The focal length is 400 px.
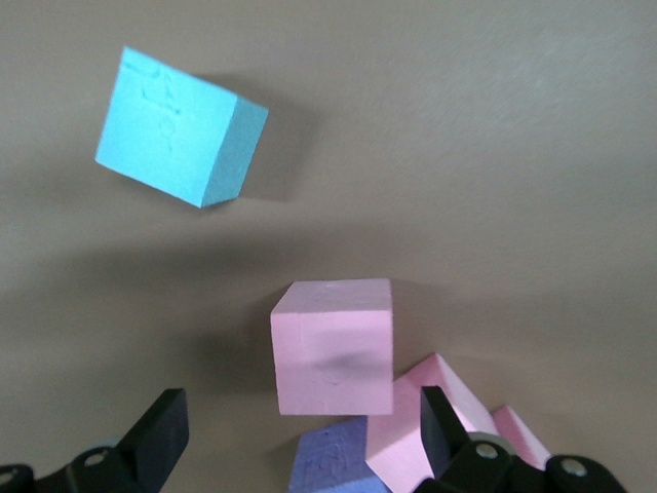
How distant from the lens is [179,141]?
19.3 centimetres

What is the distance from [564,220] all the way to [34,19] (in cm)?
35.4

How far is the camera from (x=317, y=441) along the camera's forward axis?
10.85 inches

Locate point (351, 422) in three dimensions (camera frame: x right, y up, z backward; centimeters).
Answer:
(1.4, -12.2, -27.7)

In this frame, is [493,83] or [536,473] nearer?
[536,473]

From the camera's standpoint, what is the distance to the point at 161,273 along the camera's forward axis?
0.27 m

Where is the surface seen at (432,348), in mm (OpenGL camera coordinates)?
(67, -67, -263)

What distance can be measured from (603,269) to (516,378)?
0.09m

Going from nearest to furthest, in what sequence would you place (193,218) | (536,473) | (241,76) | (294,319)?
(536,473) < (294,319) < (241,76) < (193,218)

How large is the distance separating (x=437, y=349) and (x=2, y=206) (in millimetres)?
317

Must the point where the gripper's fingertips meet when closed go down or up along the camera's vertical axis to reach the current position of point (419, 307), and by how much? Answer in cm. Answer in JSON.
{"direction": "up", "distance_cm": 2.1}

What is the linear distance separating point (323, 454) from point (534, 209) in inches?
8.07

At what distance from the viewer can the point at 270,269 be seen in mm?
265

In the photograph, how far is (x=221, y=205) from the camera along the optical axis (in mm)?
261

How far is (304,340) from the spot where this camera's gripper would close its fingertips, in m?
0.03

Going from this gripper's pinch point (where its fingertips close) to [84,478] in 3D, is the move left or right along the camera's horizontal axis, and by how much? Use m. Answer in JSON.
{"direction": "left", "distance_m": 0.049}

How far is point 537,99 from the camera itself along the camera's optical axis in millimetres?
226

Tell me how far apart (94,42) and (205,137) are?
13.1 cm

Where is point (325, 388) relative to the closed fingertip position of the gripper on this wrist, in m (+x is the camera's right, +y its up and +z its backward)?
(0.008, -0.011, -0.035)

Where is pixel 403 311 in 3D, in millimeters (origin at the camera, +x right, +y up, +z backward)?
(48, -42, -261)

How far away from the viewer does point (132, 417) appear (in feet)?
0.98

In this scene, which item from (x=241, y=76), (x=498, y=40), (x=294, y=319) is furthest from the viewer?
(x=241, y=76)

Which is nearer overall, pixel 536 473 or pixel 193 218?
pixel 536 473

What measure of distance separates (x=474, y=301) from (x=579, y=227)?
0.249 ft

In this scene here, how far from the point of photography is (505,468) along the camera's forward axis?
9.8 cm

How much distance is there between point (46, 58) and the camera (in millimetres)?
255
